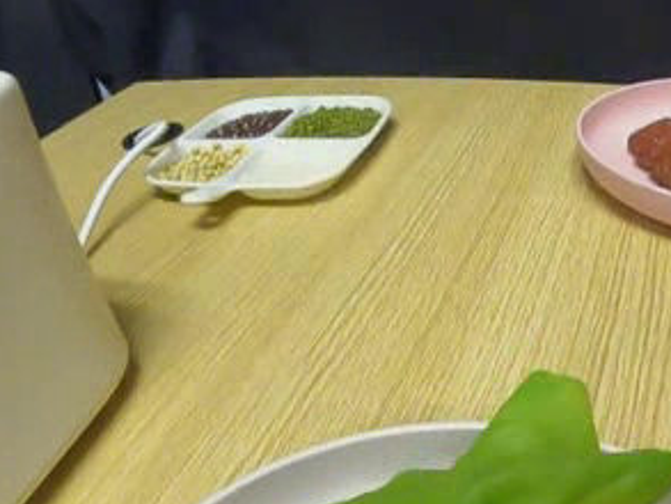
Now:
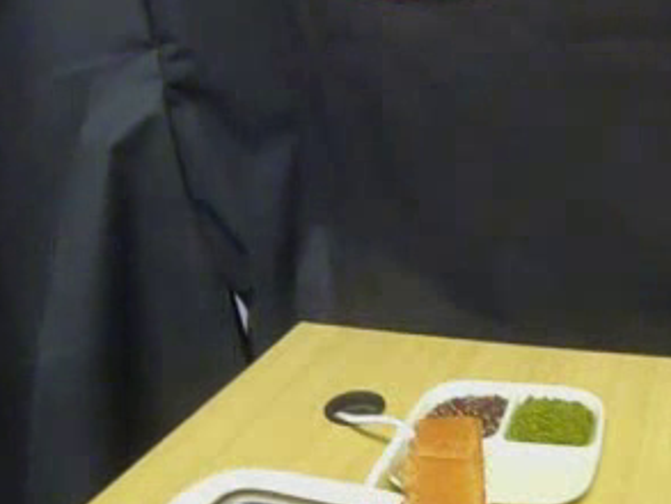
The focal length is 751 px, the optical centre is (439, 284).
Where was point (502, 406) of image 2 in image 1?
[287, 116]
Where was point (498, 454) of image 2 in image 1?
[260, 150]
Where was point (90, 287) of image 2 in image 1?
out of view
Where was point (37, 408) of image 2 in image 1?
out of view
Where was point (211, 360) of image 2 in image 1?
hidden
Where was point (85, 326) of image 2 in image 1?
out of view
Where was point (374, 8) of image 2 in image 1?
out of view
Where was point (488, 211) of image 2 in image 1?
out of view
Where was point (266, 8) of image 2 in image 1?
out of view
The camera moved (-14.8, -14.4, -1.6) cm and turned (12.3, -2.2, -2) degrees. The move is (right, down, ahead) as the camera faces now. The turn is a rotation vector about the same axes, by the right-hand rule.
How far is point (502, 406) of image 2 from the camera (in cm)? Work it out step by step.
Match in image 1: (287, 116)
Lens distortion: too large to triangulate
Depth by eye ≈ 61.3 cm
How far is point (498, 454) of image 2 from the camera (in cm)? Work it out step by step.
Match in image 1: (260, 150)
Lens distortion: too large to triangulate
Depth by eye ≈ 54.7 cm
